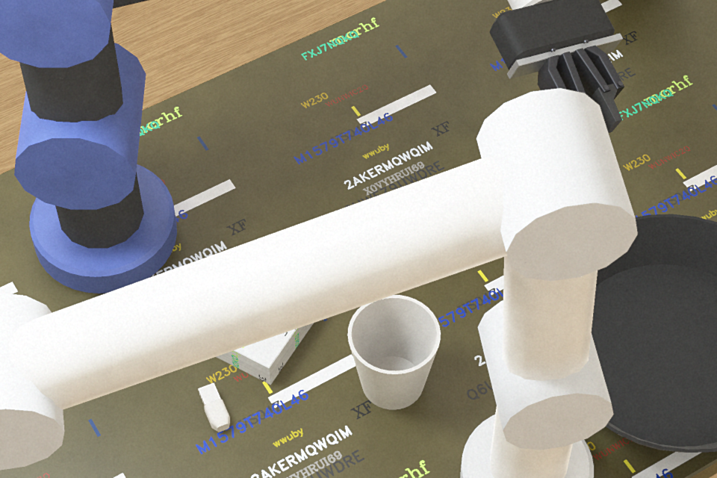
Is the plug at (214, 408) nearer to the point the photo was taken from than pixel (83, 337)? Answer: No.
How far are pixel (83, 337) and the plug at (214, 408) from each other (m)? A rough figure will do. Answer: ~0.4 m
Pixel (554, 18) and the cup at (393, 347): distance (m)? A rough figure will do. Answer: It comes to 0.3 m.
Find the depth of the cup at (393, 347). Give it in m. A rough figure will do. Answer: It's about 1.5 m away.
What depth would a depth sensor at the camera report for pixel (554, 18) (m)? A rough figure will do. Answer: 1.4 m.
distance from camera to pixel (143, 302) (m)? A rough figure will do. Answer: Pixel (143, 302) sits about 1.1 m away.
